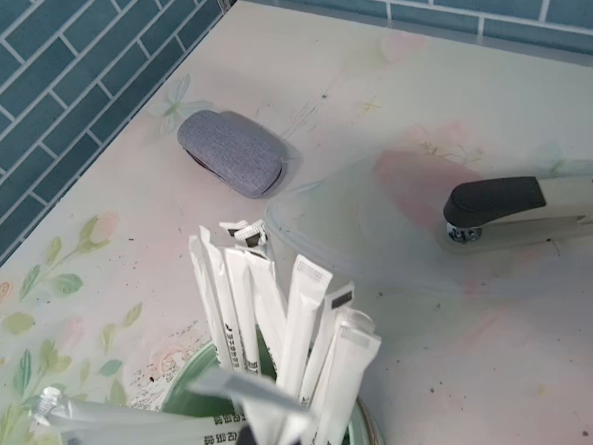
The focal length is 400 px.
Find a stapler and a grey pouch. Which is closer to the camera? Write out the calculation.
Stapler: at (500, 213), depth ≈ 31.0 cm
Grey pouch: at (222, 146), depth ≈ 46.6 cm
Depths: 31.0 < 46.6
Closer to the camera: stapler
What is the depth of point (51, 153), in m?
0.611
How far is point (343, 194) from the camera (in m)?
0.426
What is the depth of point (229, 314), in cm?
20.4
